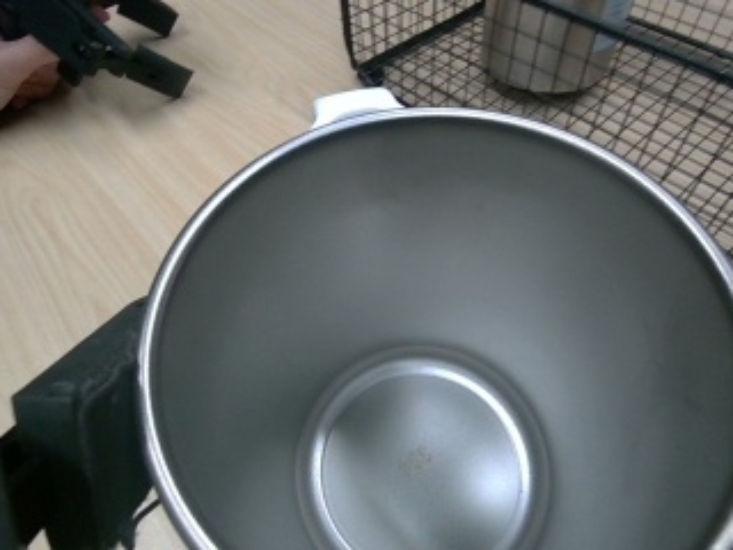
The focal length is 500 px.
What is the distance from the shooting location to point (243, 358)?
3.50 inches

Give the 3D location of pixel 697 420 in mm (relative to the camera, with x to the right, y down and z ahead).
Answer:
(48, 21, 71)

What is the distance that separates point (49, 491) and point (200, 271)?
3.5 cm

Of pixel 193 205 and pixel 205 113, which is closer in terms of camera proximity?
pixel 193 205

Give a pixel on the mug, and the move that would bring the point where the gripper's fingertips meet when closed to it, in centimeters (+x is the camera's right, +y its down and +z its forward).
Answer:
[447,344], offset (0.6, 0.9, -0.1)

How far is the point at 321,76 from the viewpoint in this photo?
0.375m

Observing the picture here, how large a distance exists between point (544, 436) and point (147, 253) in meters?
0.250

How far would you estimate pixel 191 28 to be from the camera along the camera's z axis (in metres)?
0.435

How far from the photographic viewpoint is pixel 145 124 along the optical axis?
357mm

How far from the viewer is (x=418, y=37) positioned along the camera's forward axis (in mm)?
384

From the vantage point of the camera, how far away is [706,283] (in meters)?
0.071

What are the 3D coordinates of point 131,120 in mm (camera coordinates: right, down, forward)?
(-168, -111, 361)

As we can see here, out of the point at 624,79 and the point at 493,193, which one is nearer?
the point at 493,193

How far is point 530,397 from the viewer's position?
100mm

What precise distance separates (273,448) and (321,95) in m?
0.314

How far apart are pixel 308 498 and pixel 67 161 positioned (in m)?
0.330

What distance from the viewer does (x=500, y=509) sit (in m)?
0.096

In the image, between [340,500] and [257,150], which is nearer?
[340,500]
